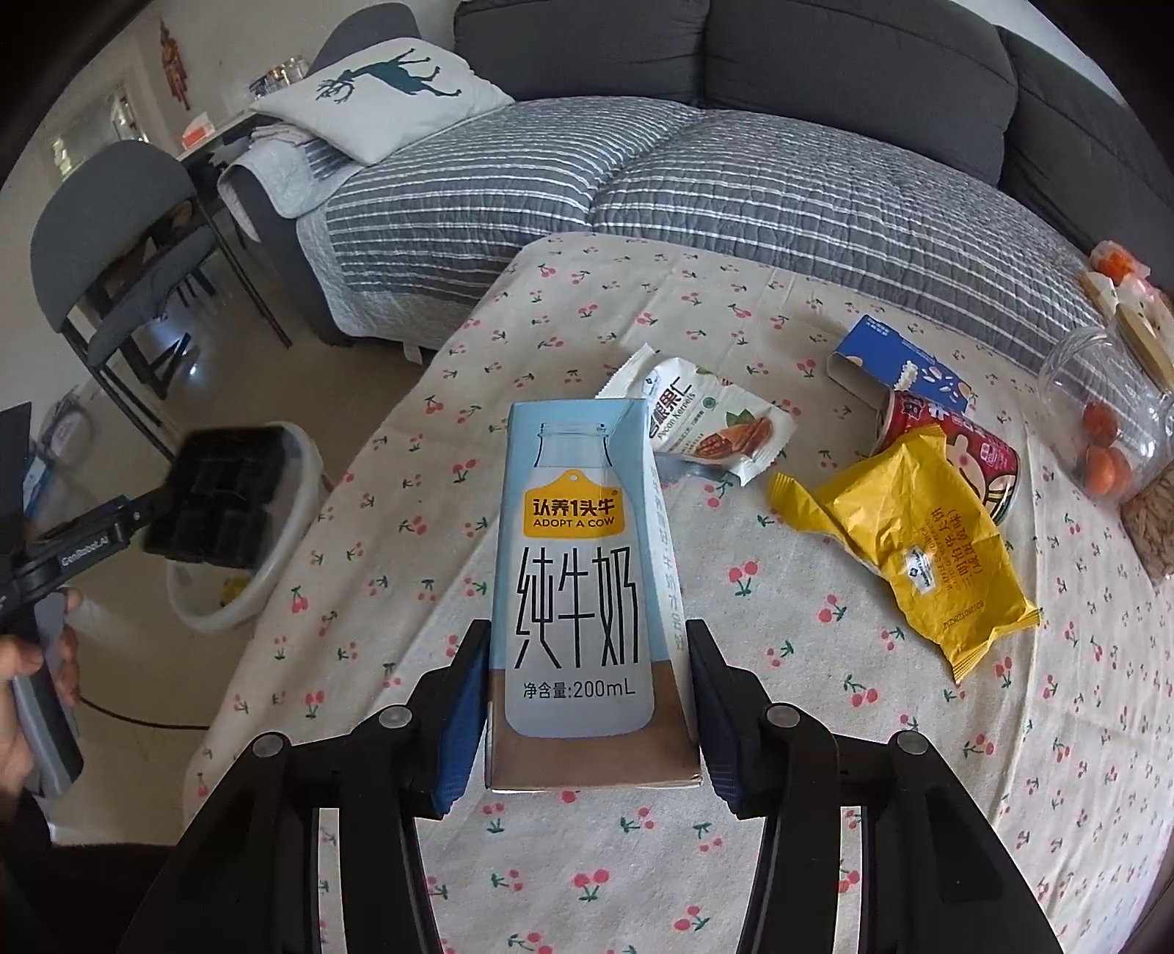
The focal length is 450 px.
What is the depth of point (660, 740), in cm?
8.8
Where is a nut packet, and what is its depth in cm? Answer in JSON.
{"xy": [704, 426], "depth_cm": 23.1}
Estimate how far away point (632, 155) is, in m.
0.433
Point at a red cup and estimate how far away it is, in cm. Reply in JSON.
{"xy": [954, 448], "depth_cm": 16.6}
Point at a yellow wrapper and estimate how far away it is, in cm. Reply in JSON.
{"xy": [916, 537], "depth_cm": 17.4}
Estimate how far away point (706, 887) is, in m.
0.132
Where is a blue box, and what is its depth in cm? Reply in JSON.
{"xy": [903, 366], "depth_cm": 21.8}
